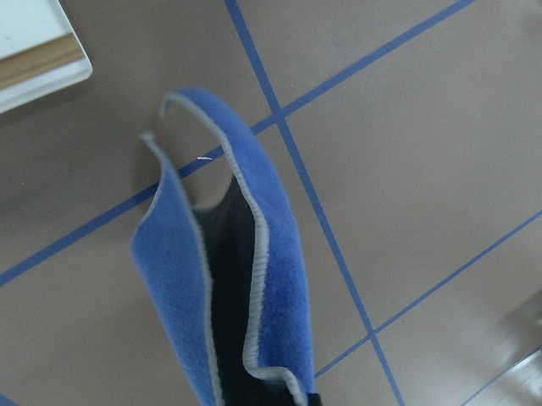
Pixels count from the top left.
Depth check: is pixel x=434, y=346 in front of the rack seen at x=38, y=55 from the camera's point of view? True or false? false
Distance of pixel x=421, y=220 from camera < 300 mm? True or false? false
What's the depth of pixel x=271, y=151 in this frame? 42.1 cm.
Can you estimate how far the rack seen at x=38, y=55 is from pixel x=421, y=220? Somewhere around 49.6 cm.
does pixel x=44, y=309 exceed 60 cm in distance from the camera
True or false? false
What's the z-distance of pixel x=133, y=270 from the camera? Close to 40.9 cm.
